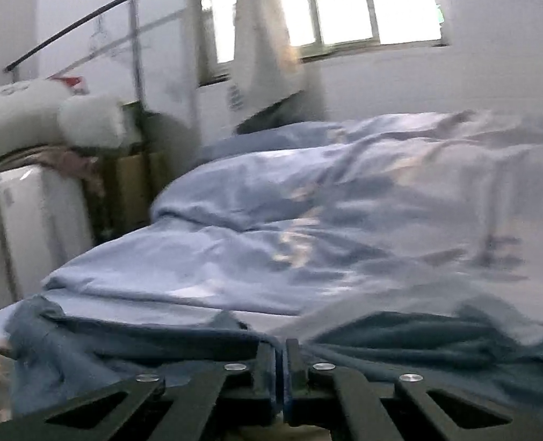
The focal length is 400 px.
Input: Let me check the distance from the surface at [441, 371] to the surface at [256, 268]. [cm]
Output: ~46.6 centimeters
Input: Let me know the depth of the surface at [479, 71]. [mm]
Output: Its depth is about 1042 millimeters.
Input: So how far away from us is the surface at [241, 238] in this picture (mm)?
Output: 818 millimeters.
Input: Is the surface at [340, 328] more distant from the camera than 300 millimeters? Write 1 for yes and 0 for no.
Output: 1
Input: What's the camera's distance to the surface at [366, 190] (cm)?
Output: It's roughly 79.3 centimeters from the lens.
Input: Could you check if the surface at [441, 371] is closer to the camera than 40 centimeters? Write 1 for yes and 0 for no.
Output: 1
